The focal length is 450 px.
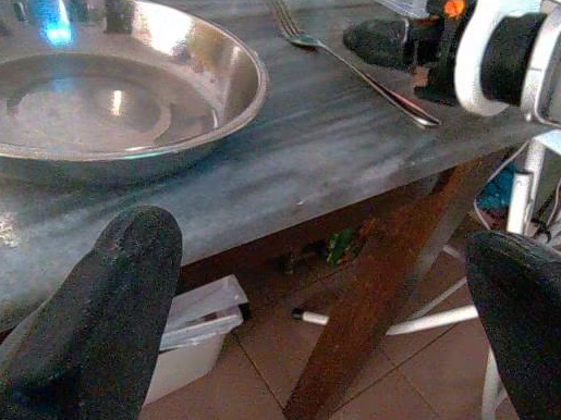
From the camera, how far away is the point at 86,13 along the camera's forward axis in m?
0.243

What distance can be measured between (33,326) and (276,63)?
10.61 inches

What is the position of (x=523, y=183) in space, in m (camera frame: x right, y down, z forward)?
(0.396, -0.043, 0.698)

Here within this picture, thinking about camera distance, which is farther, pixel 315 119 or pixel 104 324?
pixel 315 119

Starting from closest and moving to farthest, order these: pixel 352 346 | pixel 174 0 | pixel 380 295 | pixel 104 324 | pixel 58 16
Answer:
pixel 104 324
pixel 58 16
pixel 174 0
pixel 380 295
pixel 352 346

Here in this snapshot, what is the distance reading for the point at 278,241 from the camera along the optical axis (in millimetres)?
205

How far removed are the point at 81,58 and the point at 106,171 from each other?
11.9 centimetres

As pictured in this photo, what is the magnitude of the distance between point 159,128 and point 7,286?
0.105 metres

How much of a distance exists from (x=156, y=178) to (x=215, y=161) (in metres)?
0.036

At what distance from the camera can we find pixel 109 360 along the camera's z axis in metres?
0.066

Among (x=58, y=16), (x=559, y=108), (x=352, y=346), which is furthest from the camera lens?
(x=352, y=346)

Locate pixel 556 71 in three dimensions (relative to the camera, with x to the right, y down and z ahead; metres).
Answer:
(0.126, -0.064, 0.195)

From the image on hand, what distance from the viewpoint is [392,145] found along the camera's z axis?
0.251 metres

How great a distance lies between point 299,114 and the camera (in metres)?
0.255

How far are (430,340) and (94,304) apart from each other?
1.047m

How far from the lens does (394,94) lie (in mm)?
294

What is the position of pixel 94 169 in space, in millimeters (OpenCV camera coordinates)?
(-64, -14, 152)

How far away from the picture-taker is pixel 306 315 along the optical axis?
93.1 centimetres

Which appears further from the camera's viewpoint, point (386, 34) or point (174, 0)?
point (174, 0)

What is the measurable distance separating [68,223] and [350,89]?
200mm

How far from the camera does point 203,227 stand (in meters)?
0.175

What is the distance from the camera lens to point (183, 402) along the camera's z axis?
80.1 cm

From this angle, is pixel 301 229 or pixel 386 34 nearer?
pixel 301 229
